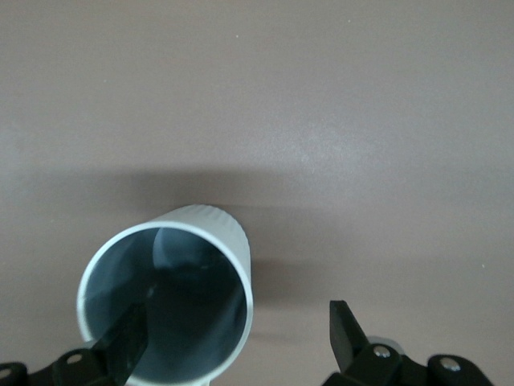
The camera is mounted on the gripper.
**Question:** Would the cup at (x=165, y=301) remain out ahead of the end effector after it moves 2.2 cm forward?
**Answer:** Yes

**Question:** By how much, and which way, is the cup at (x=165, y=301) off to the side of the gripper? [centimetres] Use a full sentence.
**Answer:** The arm's lateral step to align the jaws with the cup at (x=165, y=301) is 5.2 cm to the left.

